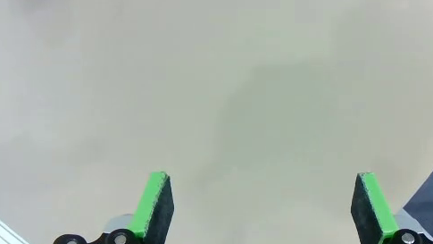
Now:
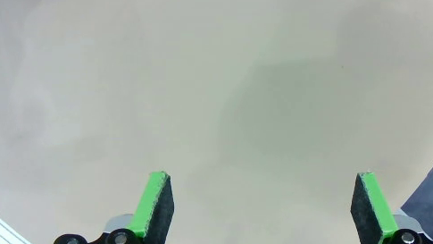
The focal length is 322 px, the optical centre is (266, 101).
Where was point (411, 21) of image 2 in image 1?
[412, 20]
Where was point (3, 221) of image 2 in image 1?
[2, 221]
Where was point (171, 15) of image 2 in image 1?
[170, 15]
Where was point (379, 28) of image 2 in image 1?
[380, 26]
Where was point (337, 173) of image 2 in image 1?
[337, 174]
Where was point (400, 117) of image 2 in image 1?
[402, 117]
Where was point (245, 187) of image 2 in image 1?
[244, 187]
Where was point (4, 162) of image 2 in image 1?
[4, 162]
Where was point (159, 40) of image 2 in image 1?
[157, 40]
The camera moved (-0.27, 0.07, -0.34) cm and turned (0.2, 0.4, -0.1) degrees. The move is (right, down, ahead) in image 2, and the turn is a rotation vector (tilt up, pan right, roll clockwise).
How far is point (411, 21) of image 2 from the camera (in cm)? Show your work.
Same point in image 1: (412, 20)
Lens distortion: too large to triangulate
Depth ≈ 31.6 cm
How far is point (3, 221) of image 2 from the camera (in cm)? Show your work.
Same point in image 1: (2, 221)
Lens distortion: too large to triangulate
Depth ≈ 27.4 cm
